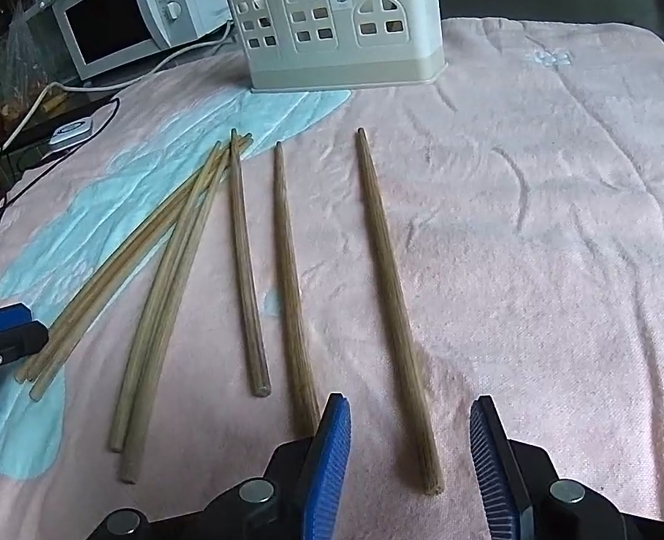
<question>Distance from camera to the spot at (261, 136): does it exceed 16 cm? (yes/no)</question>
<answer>Yes.</answer>
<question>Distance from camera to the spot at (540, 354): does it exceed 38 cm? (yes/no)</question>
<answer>No.</answer>
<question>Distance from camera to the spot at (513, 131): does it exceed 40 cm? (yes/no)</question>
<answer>No.</answer>
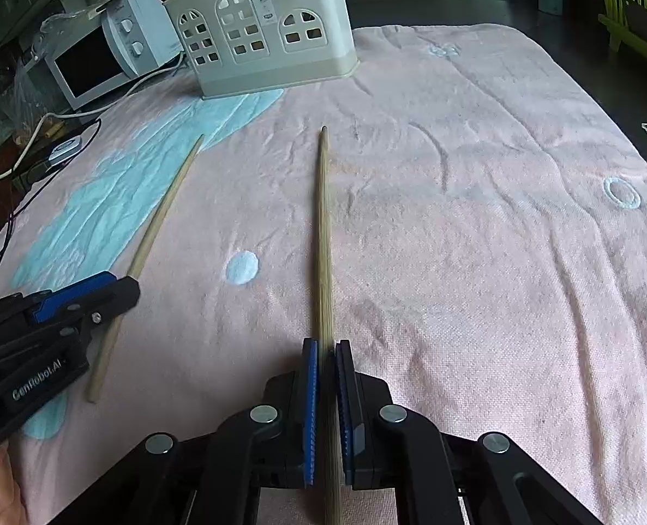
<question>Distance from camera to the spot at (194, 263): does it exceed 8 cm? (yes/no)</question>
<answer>Yes.</answer>
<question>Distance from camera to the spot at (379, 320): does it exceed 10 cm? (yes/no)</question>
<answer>Yes.</answer>
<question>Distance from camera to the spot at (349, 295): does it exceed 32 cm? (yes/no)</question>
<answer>No.</answer>
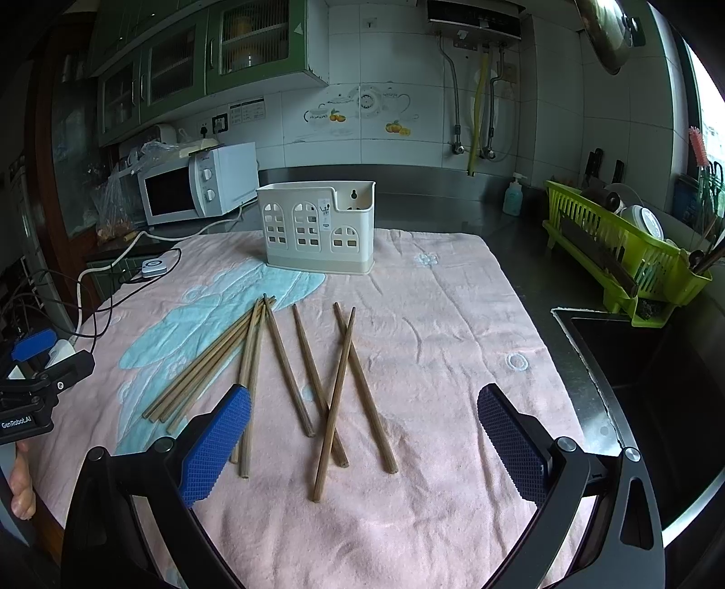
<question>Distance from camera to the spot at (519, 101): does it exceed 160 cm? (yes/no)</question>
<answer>No.</answer>
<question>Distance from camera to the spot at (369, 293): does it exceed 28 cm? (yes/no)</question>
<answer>Yes.</answer>
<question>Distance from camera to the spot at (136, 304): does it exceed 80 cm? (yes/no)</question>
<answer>No.</answer>
